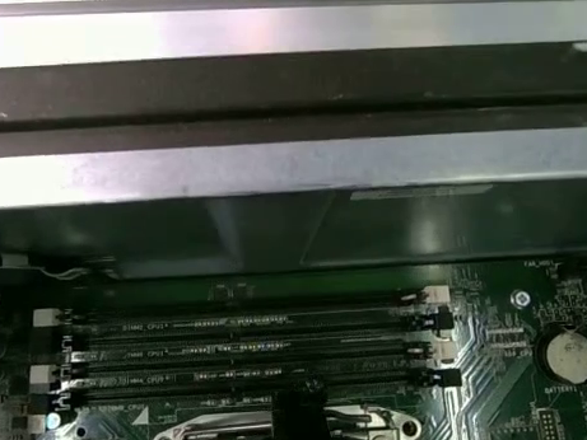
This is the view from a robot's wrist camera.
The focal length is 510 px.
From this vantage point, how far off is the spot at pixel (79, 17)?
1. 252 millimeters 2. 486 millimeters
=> 1
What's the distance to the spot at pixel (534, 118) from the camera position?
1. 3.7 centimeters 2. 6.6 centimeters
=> 2
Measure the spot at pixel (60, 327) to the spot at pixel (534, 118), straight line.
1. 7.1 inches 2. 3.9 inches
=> 1
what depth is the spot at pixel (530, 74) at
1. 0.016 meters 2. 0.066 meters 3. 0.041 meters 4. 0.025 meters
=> 2
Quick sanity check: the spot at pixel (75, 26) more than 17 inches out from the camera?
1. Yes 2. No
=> 2
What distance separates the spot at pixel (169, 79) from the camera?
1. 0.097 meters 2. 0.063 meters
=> 2
